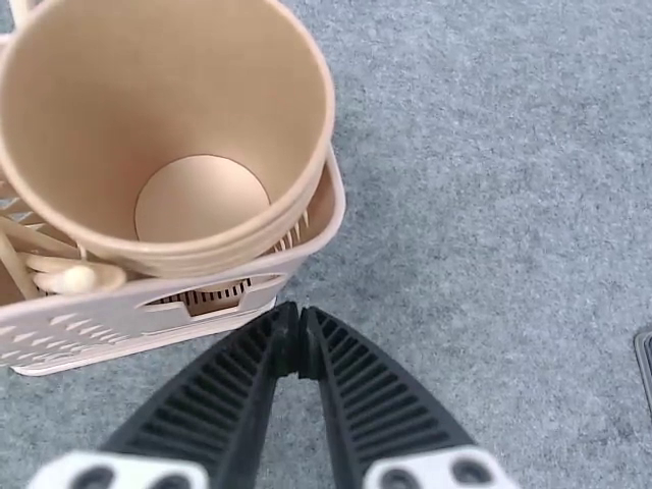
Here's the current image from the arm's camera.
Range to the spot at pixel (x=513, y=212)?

Around 335 mm

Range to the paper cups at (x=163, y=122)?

Around 162 mm

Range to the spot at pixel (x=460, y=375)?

Around 293 mm

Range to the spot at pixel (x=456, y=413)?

Around 286 mm

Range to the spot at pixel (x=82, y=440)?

Around 243 mm

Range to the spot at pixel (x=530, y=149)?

Around 353 mm

